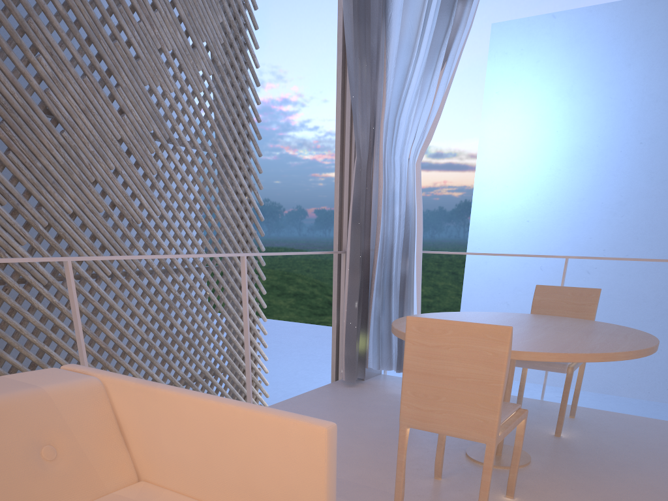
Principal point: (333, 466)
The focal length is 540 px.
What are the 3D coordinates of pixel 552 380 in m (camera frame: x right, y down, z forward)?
(3.15, -1.23, 7.73)

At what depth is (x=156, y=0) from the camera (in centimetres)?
302

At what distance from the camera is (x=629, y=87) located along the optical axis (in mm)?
6223

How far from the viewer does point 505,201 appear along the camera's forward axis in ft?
24.0

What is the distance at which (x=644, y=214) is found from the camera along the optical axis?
21.4 ft

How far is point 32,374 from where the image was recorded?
766mm

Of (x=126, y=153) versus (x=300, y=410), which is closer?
(x=300, y=410)

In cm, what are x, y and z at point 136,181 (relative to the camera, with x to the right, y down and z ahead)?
(-115, -166, 313)

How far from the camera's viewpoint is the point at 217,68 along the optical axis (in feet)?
12.3

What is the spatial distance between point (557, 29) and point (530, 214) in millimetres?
1998

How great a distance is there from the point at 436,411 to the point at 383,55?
4.85 ft

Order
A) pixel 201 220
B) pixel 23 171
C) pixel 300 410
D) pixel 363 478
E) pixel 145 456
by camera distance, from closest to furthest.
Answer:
pixel 145 456 < pixel 363 478 < pixel 300 410 < pixel 23 171 < pixel 201 220

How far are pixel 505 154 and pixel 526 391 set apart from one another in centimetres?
314

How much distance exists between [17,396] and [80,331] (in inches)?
23.8

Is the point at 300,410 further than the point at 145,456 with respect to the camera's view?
Yes

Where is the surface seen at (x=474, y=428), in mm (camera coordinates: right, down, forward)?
(255, -69, 974)

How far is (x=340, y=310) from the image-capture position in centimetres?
212

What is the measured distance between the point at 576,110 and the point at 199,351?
5.91 metres

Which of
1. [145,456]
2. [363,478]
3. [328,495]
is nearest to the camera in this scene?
[328,495]

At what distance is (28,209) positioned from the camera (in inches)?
102

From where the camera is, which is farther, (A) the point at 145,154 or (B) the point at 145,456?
(A) the point at 145,154

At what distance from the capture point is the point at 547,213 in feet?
23.3

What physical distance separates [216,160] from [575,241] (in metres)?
5.24
